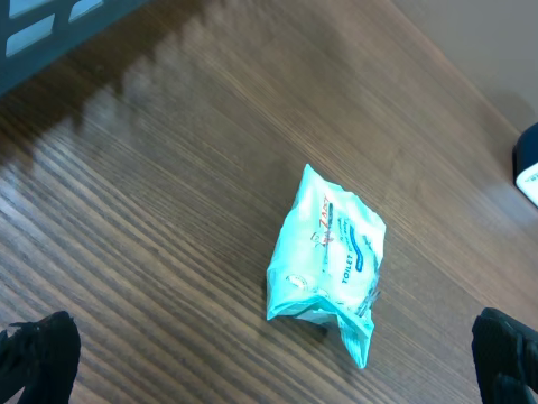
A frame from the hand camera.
Q1. Check whether the teal packet at 322,273 sits less than 20 cm away from the jaw tips.
A1. yes

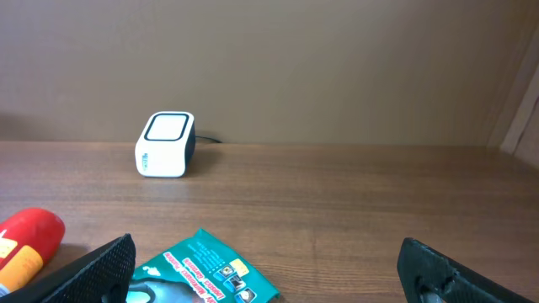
Q2. Check whether the teal packet at 199,273 sits less than 30 cm away from the jaw tips.
A2. yes

